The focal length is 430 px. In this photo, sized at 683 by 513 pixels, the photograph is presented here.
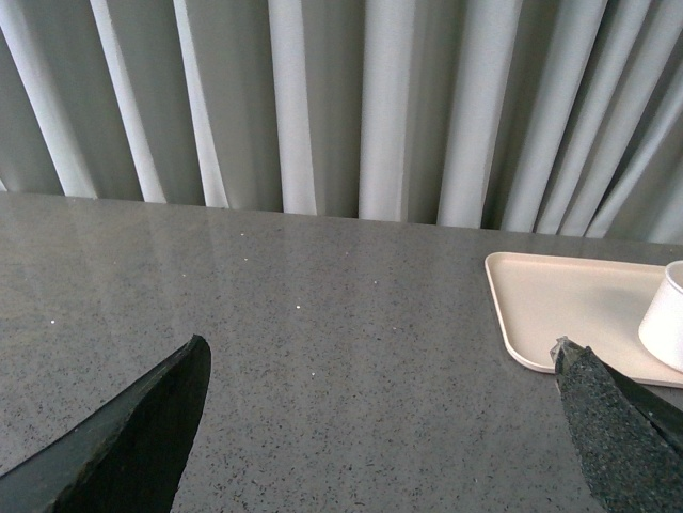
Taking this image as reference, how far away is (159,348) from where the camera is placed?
17.47 inches

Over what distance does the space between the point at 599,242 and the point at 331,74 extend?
18.86 inches

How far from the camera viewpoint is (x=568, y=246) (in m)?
0.644

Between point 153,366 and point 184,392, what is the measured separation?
379 mm

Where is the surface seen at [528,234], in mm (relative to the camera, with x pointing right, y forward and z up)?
(299, 673, 46)

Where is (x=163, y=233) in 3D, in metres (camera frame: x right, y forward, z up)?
(-0.275, 0.663, 0.047)

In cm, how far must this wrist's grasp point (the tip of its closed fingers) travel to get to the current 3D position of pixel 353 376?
32.6

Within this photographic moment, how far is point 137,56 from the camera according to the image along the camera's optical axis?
0.605 metres

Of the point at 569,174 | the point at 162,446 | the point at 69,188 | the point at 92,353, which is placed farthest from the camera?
the point at 69,188

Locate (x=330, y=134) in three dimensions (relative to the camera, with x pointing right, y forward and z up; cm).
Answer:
(-1.5, 65.5, 19.9)

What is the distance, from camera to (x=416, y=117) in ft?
2.022

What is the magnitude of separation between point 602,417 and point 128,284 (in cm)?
56.2

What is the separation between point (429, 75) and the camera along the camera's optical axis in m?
0.591

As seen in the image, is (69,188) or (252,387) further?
(69,188)

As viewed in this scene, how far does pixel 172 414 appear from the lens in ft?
0.266

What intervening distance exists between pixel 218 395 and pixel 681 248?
694 mm

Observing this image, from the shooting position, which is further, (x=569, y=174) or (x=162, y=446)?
(x=569, y=174)

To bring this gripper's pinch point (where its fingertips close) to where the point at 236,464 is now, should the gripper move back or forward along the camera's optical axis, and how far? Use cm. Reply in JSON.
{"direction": "forward", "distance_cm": 23.3}

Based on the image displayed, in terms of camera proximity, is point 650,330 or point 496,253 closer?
point 650,330

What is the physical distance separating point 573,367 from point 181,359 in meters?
0.083

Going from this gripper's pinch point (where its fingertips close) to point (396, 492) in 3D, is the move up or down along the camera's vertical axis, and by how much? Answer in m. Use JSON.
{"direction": "down", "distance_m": 0.151}

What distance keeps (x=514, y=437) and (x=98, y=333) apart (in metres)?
0.431

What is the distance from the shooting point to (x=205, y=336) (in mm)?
462

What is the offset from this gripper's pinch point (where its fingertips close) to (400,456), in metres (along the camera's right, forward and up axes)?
(0.040, 0.242, -0.135)

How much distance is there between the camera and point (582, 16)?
50.3 cm

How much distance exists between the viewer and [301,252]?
616 mm

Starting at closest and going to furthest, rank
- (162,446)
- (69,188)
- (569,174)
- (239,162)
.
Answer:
(162,446) < (569,174) < (239,162) < (69,188)
